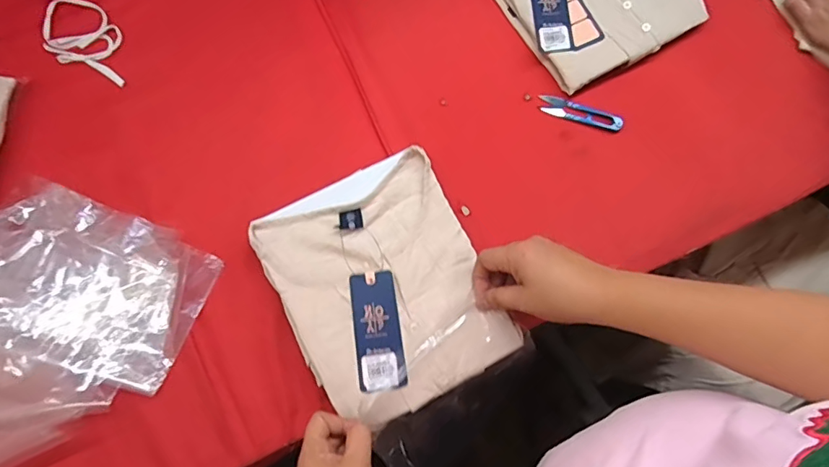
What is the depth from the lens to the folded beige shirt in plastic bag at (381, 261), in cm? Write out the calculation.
Edges: (327, 187), (438, 395)
True size across the view ≈ 25.4 cm
Size in the image = √((438 − 327)² + (395 − 187)²) = 236 px
Focal length ≈ 500 px
Depth = focal length × true size / size in the image = 500 × 25.4 / 236 = 53.8 cm
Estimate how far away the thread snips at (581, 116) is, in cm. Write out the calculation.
Edges: (538, 97), (624, 124)
True size across the view ≈ 11.0 cm
Size in the image = √((624 − 538)² + (124 − 97)²) = 90 px
Depth = focal length × true size / size in the image = 500 × 11.0 / 90 = 61.1 cm
